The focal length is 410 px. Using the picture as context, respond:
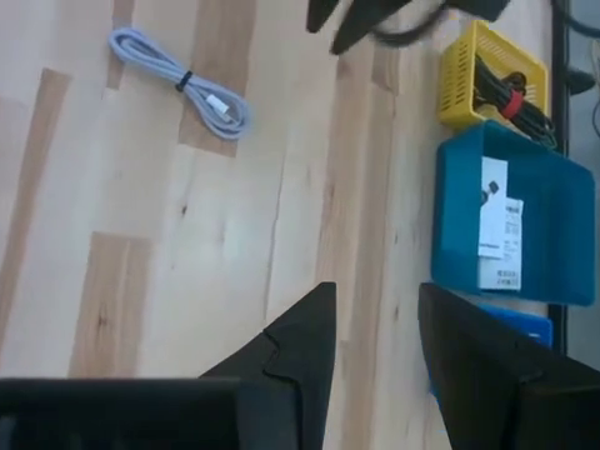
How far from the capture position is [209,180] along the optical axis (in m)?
0.326

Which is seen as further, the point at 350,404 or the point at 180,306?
the point at 350,404

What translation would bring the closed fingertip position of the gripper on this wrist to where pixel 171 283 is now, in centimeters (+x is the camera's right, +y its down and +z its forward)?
(-11.4, 2.3, 19.9)

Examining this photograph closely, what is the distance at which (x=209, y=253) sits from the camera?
32.2cm

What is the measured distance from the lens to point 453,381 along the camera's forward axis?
7.9cm

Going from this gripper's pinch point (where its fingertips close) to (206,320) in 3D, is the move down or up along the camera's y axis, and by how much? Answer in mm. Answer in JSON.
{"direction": "down", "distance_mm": 53}

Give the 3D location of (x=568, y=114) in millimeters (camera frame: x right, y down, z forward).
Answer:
(419, -174, 596)

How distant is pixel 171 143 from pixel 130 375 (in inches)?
6.59

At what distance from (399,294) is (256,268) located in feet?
0.532

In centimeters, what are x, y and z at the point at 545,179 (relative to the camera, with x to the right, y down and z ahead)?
(34.7, -6.5, 54.2)

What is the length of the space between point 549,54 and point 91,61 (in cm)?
64.8

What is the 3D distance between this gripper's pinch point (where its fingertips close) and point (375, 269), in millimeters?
302

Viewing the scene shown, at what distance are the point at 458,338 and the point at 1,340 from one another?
0.277 m

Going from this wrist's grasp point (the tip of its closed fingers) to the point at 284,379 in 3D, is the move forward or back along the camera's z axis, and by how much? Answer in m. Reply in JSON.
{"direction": "back", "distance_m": 0.049}

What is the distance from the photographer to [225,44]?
0.342m

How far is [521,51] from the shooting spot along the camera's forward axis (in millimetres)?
469

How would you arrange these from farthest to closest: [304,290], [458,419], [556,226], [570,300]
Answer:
[556,226], [570,300], [304,290], [458,419]

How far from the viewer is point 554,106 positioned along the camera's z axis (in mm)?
601

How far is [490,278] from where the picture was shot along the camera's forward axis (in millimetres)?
462

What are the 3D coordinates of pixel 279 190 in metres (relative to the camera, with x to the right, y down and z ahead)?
(-0.017, -0.030, 0.356)

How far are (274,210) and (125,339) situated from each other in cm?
14.7

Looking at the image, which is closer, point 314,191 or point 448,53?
point 314,191

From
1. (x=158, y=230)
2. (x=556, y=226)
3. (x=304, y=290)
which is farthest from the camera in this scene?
(x=556, y=226)

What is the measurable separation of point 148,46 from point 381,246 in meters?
0.265

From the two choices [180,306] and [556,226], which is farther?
[556,226]

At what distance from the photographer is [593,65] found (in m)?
2.556

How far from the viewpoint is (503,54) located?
47.2cm
